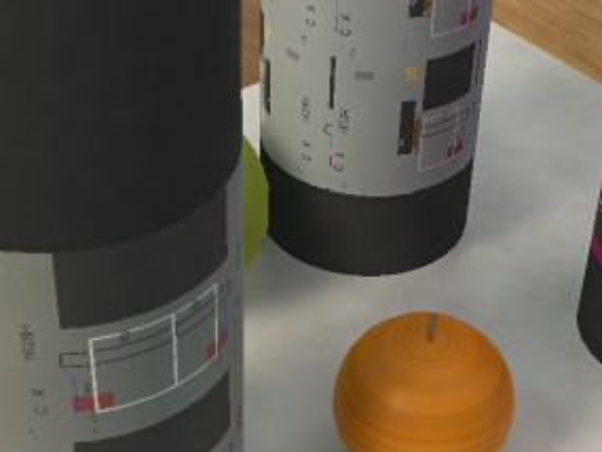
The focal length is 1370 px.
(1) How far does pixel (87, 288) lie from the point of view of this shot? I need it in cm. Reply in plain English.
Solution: Relative to the camera, pixel (87, 288) sits at a depth of 31.6 cm.
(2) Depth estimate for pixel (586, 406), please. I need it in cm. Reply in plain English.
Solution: Pixel (586, 406) lies at roughly 49.0 cm from the camera.
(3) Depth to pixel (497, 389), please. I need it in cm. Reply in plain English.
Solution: From where the picture was taken, pixel (497, 389) is about 43.2 cm away.
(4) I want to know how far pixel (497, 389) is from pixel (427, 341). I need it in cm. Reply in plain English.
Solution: As the crow flies, pixel (497, 389) to pixel (427, 341) is 2.7 cm.
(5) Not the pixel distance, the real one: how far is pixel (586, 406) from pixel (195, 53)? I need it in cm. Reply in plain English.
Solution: A straight line from pixel (586, 406) to pixel (195, 53) would be 25.3 cm long.
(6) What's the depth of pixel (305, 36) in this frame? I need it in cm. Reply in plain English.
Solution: Relative to the camera, pixel (305, 36) sits at a depth of 49.1 cm.
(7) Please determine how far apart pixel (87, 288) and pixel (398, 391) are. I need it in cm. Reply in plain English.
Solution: The vector from pixel (87, 288) to pixel (398, 391) has a length of 13.9 cm.
